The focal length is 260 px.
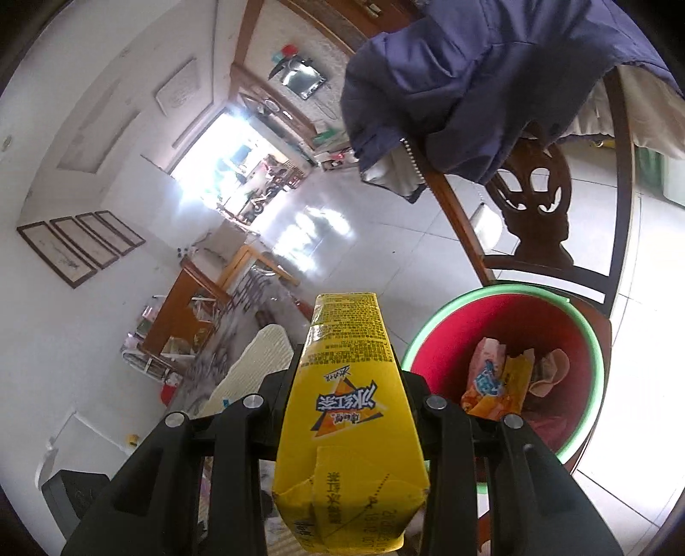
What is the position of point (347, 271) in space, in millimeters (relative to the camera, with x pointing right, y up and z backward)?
(35, 125, -1908)

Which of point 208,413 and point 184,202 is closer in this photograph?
point 208,413

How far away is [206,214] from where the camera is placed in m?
3.37

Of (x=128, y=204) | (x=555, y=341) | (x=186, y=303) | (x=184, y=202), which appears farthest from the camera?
(x=184, y=202)

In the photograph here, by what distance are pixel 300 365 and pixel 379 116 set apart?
428 millimetres

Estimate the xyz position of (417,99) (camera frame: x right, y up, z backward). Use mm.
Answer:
(101, 255, -276)

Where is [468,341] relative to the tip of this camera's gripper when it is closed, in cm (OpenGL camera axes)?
(18.7, -4.2, -22.7)

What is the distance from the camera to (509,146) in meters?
0.27

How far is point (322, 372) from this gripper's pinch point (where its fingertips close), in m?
0.04

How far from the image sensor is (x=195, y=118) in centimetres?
343.0

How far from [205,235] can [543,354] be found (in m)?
3.97

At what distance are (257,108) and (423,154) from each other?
491.4 cm

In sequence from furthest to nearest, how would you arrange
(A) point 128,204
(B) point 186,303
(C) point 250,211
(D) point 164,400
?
(C) point 250,211 > (A) point 128,204 > (D) point 164,400 > (B) point 186,303

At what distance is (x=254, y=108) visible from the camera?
3.87 m

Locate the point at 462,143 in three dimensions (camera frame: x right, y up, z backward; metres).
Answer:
(0.169, 0.206, -0.303)

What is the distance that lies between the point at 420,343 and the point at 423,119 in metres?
0.33

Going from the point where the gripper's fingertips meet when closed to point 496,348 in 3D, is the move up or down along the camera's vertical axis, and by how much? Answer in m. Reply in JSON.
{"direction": "down", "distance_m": 0.051}

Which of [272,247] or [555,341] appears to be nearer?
[555,341]

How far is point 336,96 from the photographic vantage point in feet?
8.11

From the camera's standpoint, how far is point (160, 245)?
9.858ft

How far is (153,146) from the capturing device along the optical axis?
8.929 ft

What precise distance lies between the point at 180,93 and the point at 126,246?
2126 millimetres

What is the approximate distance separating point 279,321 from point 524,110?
510 mm

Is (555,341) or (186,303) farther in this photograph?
(186,303)

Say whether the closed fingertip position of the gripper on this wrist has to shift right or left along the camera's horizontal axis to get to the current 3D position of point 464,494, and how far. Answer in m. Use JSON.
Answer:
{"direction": "right", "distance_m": 0.028}

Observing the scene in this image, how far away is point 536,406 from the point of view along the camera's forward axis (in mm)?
271

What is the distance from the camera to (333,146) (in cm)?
300.2
